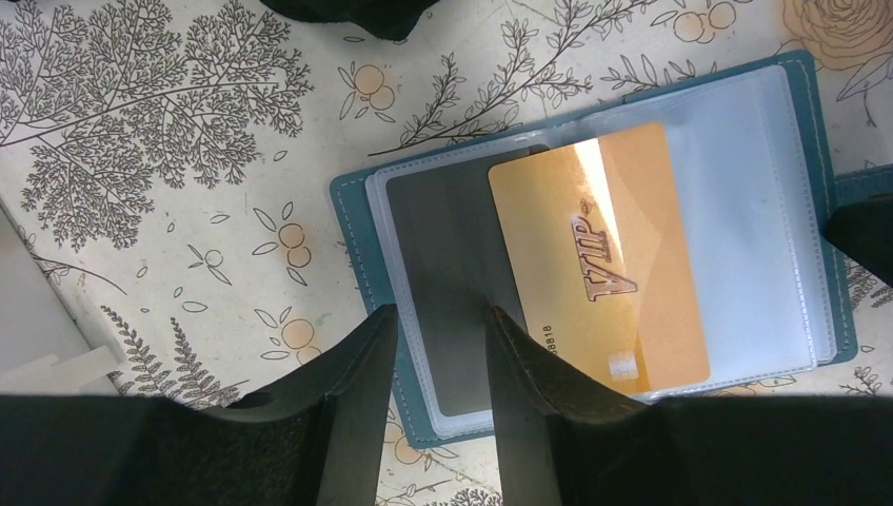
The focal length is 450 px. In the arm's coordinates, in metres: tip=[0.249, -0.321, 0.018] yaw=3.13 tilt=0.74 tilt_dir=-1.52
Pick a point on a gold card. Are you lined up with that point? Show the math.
Gold card: pixel (600, 263)
Spot straight below the gripper: (443, 309)
Gap right in the image ≈ 0.051 m
Gap up in the image ≈ 0.018 m
Image right, in the arm's axes = (cos(yaw), sin(yaw)) = (cos(3.13), sin(3.13)) = (-1.000, 0.012)
Image up, in the arm's axes = (-sin(yaw), cos(yaw)) = (-0.012, -1.000)
Move = gap right × image right + gap up × image up = 0.051 × (-1.000, 0.012) + 0.018 × (-0.012, -1.000) = (-0.051, -0.017) m
Target = tip + move = (0.249, -0.321) + (-0.051, -0.017) = (0.198, -0.338) m
Length of the move = √((-0.051)² + (-0.017)²) = 0.054 m
Lined up (within 0.02 m)? 0.054 ≥ 0.02, so no
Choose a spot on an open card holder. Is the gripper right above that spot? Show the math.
Open card holder: pixel (812, 136)
Spot straight below the gripper: (443, 309)
Gap right in the image ≈ 0.117 m
Gap up in the image ≈ 0.057 m
Image right, in the arm's axes = (cos(yaw), sin(yaw)) = (cos(3.13), sin(3.13)) = (-1.000, 0.012)
Image up, in the arm's axes = (-sin(yaw), cos(yaw)) = (-0.012, -1.000)
Move = gap right × image right + gap up × image up = 0.117 × (-1.000, 0.012) + 0.057 × (-0.012, -1.000) = (-0.118, -0.056) m
Target = tip + move = (0.249, -0.321) + (-0.118, -0.056) = (0.131, -0.377) m
Length of the move = √((-0.118)² + (-0.056)²) = 0.131 m
Lined up (within 0.02 m)? 0.131 ≥ 0.02, so no
